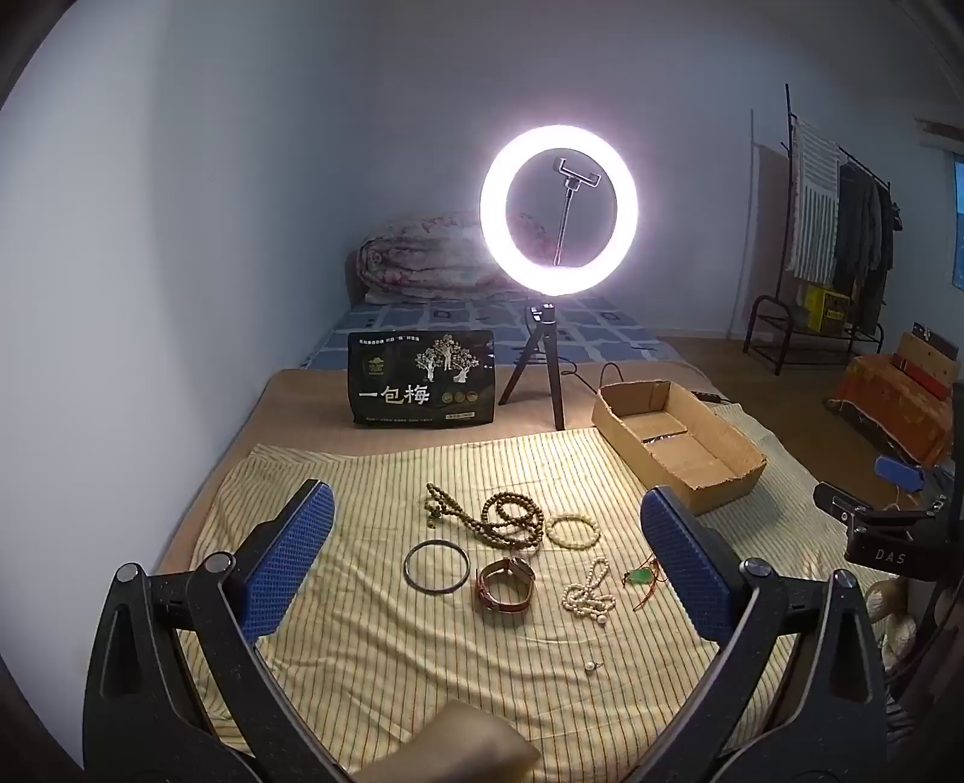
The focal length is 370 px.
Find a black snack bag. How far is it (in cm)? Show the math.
Pixel: (406, 379)
Edge pixels: (347, 378), (494, 378)
Size in pixels = 494 - 347 = 147 px
True size ≈ 23.3 cm
Distance = focal length · true size / size in pixels = 370 · 23.3 / 147 = 58.6 cm
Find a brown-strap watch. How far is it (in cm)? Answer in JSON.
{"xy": [513, 567], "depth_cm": 33.8}
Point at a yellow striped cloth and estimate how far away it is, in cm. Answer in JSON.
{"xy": [366, 653], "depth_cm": 25.5}
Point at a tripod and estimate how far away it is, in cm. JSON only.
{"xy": [543, 316], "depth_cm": 57.2}
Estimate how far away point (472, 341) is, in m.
0.587
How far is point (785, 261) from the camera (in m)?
1.453
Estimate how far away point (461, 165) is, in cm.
153.4
